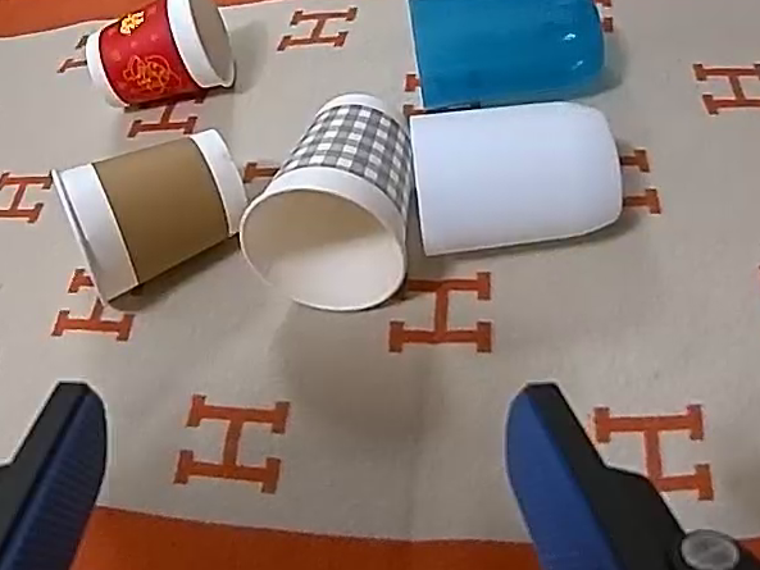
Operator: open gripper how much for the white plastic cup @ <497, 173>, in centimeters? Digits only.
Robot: 6.1
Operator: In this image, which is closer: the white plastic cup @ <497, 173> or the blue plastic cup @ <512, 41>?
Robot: white plastic cup
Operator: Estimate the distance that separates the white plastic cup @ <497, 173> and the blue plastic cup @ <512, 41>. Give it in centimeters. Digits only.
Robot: 9.9
